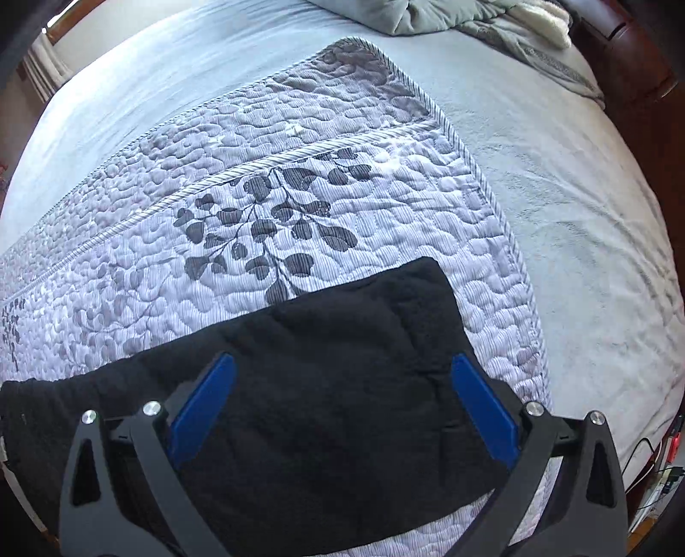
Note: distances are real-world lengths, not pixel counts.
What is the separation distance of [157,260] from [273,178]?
0.134 meters

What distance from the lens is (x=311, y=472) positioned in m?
0.133

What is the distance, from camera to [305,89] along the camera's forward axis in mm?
247

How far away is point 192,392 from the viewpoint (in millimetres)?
81

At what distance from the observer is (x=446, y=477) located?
12.9 centimetres

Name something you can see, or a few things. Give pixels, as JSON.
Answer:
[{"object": "bed", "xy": [577, 205]}]

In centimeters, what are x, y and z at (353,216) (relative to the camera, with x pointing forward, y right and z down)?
(20.7, 0.6, -5.3)

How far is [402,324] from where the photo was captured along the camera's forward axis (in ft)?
0.514

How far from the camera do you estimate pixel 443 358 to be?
150 mm

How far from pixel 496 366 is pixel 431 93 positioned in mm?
306

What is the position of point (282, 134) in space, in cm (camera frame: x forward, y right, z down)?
(23.2, -6.4, -14.9)

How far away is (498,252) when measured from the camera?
0.192 metres

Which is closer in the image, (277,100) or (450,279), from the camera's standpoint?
(450,279)

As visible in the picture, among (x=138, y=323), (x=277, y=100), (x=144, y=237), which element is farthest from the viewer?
(x=277, y=100)

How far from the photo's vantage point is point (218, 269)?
0.640 feet

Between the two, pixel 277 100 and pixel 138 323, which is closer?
pixel 138 323

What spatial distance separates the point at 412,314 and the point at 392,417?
0.215ft

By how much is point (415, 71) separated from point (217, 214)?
31.3 cm
